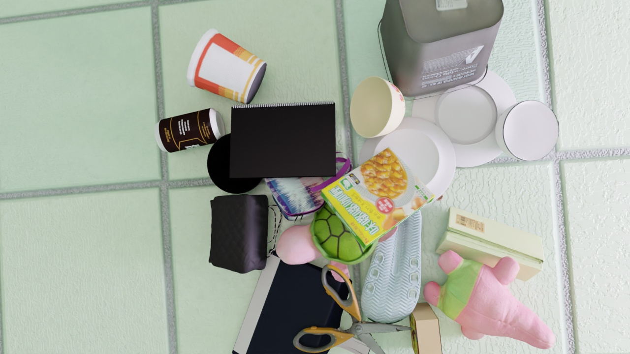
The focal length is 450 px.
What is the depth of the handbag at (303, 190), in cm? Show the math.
Endpoints: (272, 198), (351, 168)
Physical size ~ 16.8 cm
Apparent size = sqrt((351 - 272)**2 + (198 - 168)**2) = 85 px
Distance = focal length * physical size / apparent size = 450 * 16.8 / 85 = 88.9 cm
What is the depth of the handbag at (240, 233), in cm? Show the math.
Endpoints: (244, 194), (244, 273)
Physical size ~ 16.2 cm
Apparent size = 273 - 194 = 79 px
Distance = focal length * physical size / apparent size = 450 * 16.2 / 79 = 92.3 cm
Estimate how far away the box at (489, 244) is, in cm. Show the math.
Endpoints: (446, 230), (543, 262)
Physical size ~ 19.8 cm
Apparent size = sqrt((543 - 446)**2 + (262 - 230)**2) = 102 px
Distance = focal length * physical size / apparent size = 450 * 19.8 / 102 = 87.4 cm
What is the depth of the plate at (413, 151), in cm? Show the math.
Endpoints: (365, 140), (453, 179)
Physical size ~ 18.9 cm
Apparent size = sqrt((453 - 365)**2 + (179 - 140)**2) = 96 px
Distance = focal length * physical size / apparent size = 450 * 18.9 / 96 = 88.6 cm
